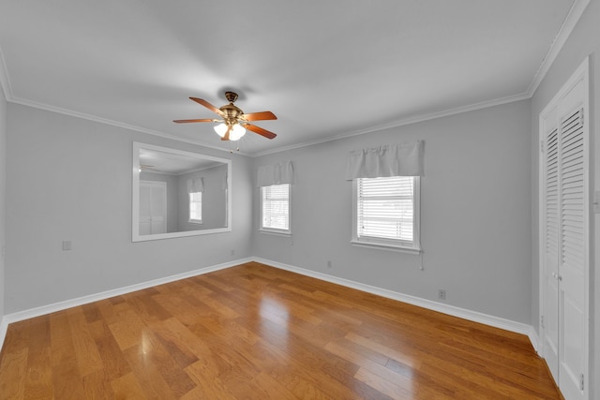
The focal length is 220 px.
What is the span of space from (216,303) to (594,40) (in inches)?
160

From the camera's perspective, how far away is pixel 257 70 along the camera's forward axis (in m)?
2.01

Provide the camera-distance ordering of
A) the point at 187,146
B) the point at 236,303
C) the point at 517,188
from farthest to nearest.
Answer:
the point at 187,146
the point at 236,303
the point at 517,188

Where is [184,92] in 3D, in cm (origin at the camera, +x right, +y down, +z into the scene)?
(-124, -115, 240)

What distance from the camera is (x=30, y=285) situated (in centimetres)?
272

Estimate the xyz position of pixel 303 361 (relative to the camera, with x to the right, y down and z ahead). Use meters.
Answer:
(0.03, 1.42, 1.97)

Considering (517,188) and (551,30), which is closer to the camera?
(551,30)

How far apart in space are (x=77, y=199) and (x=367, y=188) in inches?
163

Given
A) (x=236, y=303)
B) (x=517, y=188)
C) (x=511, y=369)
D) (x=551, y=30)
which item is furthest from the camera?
(x=236, y=303)

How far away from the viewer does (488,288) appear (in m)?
2.59

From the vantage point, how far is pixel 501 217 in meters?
2.53

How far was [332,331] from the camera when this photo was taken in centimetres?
245

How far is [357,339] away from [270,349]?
34.8 inches

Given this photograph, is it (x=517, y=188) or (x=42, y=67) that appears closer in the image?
(x=42, y=67)

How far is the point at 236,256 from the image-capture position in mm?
5008

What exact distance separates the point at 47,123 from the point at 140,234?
182 cm

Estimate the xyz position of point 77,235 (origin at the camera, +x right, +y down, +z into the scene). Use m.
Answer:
(-3.01, 0.48, 3.04)

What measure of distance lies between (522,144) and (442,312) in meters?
2.15

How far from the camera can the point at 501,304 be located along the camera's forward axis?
2518 millimetres

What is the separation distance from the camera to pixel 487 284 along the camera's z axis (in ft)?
8.52

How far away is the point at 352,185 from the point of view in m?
3.73

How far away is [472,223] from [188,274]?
4.52 metres

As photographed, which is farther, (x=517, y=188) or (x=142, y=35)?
(x=517, y=188)
